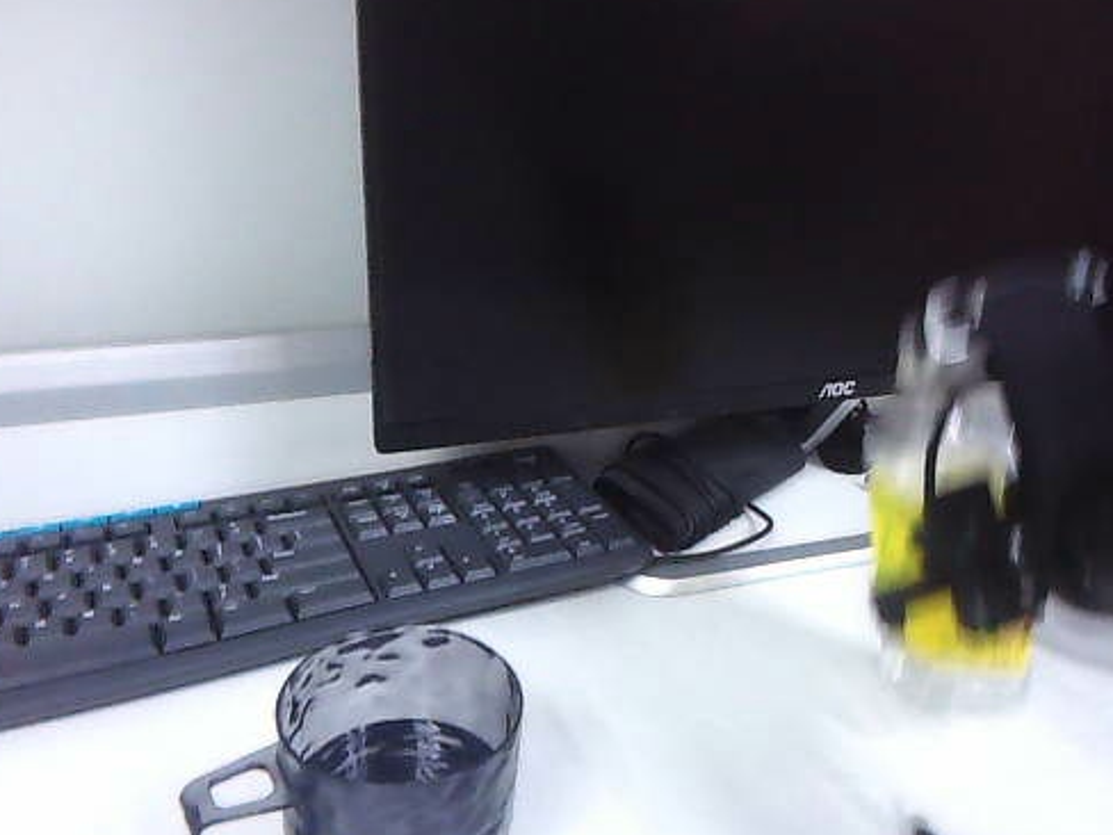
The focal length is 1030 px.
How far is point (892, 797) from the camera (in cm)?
44.0
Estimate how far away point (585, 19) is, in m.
0.45
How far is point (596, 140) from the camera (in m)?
0.48
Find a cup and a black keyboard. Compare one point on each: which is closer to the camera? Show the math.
Cup: pixel (391, 760), depth ≈ 37.1 cm
Black keyboard: pixel (17, 628), depth ≈ 45.6 cm
Comparison: 37.1 < 45.6
Closer to the camera: cup
